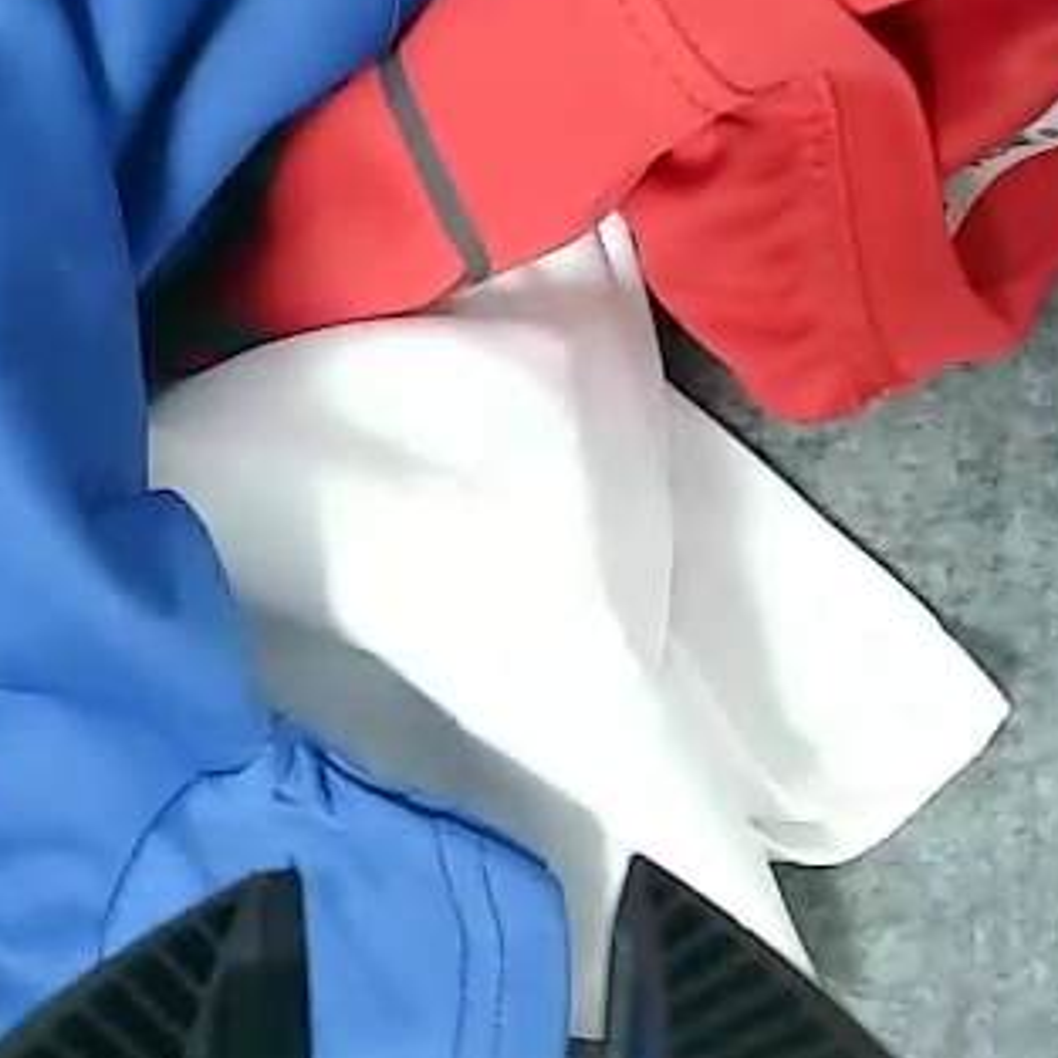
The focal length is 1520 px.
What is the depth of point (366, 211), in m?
0.22
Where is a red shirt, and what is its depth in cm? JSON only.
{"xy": [779, 113], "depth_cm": 21.4}
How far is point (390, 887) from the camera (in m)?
0.21
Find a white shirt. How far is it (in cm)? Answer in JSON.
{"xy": [569, 586], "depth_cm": 20.6}
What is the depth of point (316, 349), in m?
0.23
